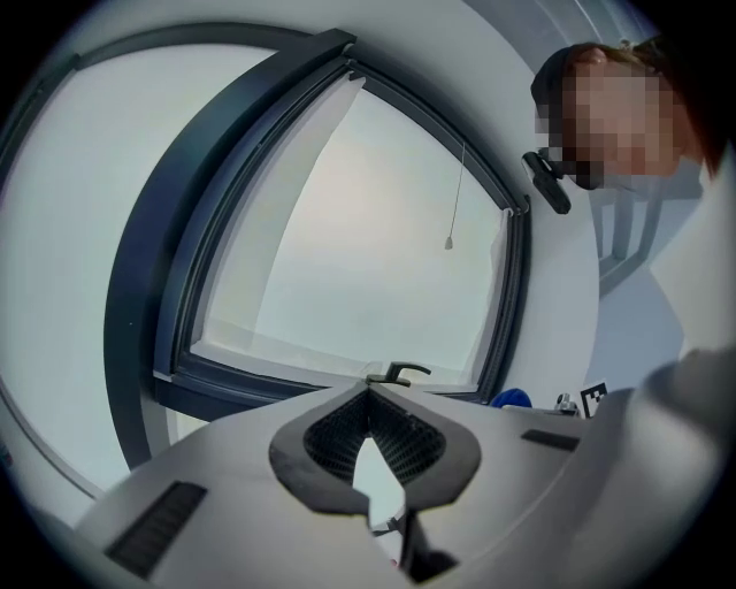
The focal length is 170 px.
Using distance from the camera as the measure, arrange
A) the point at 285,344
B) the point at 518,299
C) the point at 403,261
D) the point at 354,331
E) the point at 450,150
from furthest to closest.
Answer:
the point at 518,299 > the point at 450,150 > the point at 403,261 > the point at 354,331 > the point at 285,344

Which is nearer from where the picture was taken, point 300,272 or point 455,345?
point 300,272

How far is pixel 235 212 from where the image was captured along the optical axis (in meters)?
0.212

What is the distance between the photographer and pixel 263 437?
0.051 m

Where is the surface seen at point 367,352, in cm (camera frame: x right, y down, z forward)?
(0.2, 12.3, 36.6)

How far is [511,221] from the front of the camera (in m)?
0.552

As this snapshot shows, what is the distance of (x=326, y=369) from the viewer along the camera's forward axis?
0.330 metres

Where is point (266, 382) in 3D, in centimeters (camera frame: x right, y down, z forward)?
(-15.4, 13.3, 22.9)

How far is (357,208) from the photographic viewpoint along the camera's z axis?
0.333 metres

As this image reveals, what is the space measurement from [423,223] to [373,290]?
217 millimetres

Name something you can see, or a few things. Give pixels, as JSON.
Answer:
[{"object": "pull cord", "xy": [452, 219]}]

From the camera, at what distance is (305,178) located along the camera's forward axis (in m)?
0.286

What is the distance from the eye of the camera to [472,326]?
513 mm

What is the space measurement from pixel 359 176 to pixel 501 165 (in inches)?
21.24

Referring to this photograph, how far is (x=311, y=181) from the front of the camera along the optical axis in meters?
0.291

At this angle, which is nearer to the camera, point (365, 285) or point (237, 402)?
point (237, 402)

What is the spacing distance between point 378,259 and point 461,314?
1.047 feet

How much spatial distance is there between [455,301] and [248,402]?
0.525 metres
